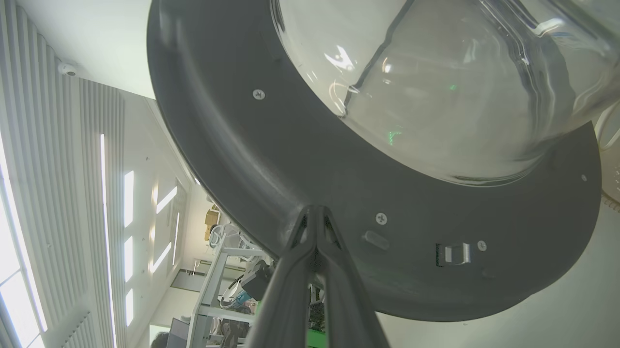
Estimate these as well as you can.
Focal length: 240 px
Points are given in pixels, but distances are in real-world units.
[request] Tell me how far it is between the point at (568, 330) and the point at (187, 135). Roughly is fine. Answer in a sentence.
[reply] A string stretched from the point at (568, 330) to the point at (187, 135) would measure 67 cm.
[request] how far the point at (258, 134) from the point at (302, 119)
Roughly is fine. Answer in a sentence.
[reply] The segment joining the point at (258, 134) and the point at (302, 119) has a length of 3 cm.
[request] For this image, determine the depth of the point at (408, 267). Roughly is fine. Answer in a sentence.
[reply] The point at (408, 267) appears at a camera distance of 14 cm.
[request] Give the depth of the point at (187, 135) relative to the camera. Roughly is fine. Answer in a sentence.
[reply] The distance between the lens and the point at (187, 135) is 13 cm.
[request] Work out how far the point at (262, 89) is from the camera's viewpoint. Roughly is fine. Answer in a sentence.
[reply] Measured from the camera, the point at (262, 89) is 15 cm away.
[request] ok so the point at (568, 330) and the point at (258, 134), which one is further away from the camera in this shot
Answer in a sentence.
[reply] Of the two, the point at (568, 330) and the point at (258, 134), the farther is the point at (568, 330).
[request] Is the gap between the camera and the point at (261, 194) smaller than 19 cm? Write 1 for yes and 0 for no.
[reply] 1
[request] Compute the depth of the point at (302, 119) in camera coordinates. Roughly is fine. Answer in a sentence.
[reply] From the lens, the point at (302, 119) is about 16 cm away.
